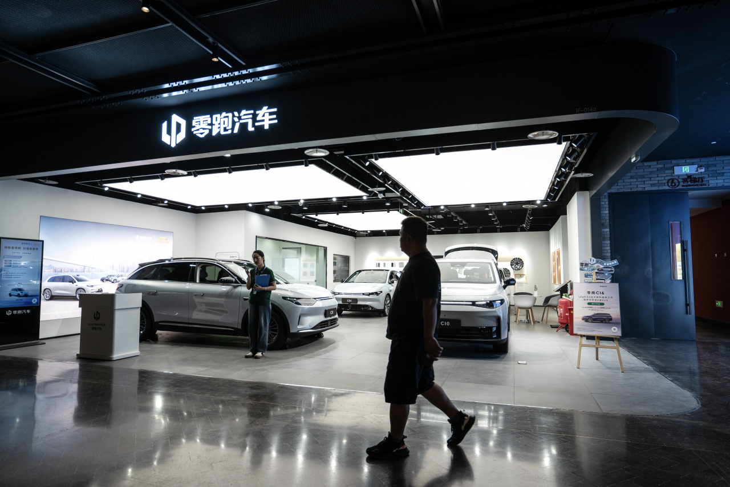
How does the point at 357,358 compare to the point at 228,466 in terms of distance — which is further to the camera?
the point at 357,358

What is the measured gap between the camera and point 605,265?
21.4ft

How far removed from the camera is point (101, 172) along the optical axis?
8.20 m

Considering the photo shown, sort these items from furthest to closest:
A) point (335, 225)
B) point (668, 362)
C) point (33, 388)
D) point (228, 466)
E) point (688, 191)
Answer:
point (335, 225)
point (688, 191)
point (668, 362)
point (33, 388)
point (228, 466)

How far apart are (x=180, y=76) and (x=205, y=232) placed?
27.6 ft

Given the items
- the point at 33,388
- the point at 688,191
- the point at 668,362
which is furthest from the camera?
the point at 688,191

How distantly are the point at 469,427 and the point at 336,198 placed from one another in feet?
25.4

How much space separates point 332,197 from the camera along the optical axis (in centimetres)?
1011

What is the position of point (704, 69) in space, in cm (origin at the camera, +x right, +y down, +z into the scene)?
(389, -200, 470)

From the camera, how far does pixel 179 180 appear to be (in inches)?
326

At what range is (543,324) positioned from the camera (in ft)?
35.3

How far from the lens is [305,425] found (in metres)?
3.43

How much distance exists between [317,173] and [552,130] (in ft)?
13.4

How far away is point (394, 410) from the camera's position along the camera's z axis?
2.73m

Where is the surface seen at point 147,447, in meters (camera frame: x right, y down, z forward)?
(-1.60, 1.50, 3.02)

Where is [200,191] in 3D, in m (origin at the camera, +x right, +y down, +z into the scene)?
(-3.75, -1.19, 9.37)

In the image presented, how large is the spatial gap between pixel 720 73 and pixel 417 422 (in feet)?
17.3

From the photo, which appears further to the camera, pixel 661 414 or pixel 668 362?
pixel 668 362

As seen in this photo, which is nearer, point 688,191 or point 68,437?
point 68,437

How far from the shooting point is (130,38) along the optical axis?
4316 millimetres

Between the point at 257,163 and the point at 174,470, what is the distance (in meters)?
5.29

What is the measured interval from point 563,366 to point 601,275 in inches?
65.8

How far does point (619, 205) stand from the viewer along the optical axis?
28.7 ft
